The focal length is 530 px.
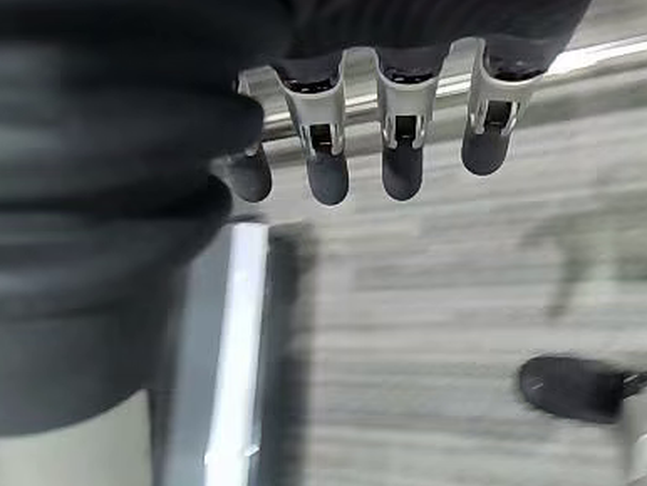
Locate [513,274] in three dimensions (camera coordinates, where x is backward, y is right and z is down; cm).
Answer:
(-60.7, 22.3, 3.7)

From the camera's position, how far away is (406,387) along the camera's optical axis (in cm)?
64.6

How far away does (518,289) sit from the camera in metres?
0.603

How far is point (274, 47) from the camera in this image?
0.070 metres

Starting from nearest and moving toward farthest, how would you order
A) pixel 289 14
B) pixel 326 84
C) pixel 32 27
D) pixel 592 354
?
pixel 32 27, pixel 289 14, pixel 326 84, pixel 592 354

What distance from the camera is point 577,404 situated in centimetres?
54.2

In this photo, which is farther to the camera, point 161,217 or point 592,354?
point 592,354

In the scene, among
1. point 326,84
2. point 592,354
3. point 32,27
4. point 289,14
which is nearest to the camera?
point 32,27

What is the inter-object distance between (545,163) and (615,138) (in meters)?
0.077

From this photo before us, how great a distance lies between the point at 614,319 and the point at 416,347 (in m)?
0.224

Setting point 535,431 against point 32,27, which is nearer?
point 32,27

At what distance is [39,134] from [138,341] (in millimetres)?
31

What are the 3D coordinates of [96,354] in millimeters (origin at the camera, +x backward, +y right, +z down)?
(-68, -28, 14)

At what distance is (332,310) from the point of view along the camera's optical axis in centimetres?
69.6

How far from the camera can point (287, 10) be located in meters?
0.068

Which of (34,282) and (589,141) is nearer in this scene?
(34,282)

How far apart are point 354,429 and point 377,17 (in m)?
0.646

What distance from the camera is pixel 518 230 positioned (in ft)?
2.000

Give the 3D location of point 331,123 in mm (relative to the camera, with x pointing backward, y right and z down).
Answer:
(-168, 3, -38)

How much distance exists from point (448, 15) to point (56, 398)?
0.255 ft

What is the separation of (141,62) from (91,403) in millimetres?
43

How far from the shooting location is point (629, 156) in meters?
0.569

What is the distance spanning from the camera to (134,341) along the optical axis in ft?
0.235
